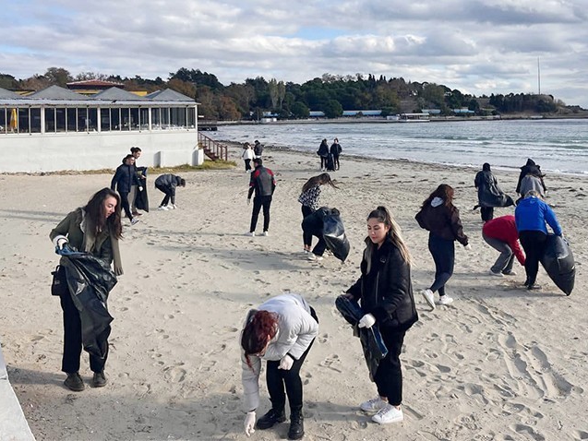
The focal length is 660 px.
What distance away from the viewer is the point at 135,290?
791cm

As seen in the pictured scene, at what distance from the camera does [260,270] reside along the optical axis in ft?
29.8

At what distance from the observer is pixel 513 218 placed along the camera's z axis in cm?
858

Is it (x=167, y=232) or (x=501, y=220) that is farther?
(x=167, y=232)

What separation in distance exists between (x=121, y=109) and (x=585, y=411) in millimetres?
23014

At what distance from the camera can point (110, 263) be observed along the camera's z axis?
16.4 ft

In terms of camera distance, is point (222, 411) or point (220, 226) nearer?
point (222, 411)

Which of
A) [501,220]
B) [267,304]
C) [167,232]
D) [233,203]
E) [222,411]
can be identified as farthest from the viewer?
[233,203]

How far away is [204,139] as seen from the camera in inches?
1357

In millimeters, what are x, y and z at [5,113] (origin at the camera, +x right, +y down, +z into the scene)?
(-9703, -3615, 22688)

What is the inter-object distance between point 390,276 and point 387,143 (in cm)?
5544

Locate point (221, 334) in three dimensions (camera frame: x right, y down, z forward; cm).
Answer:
(-70, 110, 647)

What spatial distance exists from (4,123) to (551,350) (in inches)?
830

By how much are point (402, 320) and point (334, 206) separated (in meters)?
11.8

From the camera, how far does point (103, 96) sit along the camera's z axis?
26.3 metres

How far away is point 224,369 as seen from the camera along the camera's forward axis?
5.55 m

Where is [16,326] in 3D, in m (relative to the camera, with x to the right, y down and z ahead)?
(-2.66, 1.01, 6.47)

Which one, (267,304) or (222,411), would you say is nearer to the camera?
(267,304)

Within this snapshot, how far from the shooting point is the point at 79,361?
202 inches

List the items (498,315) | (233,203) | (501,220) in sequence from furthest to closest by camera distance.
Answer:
(233,203) → (501,220) → (498,315)

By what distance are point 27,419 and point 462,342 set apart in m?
3.84

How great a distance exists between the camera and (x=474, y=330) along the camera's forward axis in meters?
6.68

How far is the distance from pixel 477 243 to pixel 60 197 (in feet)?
33.6
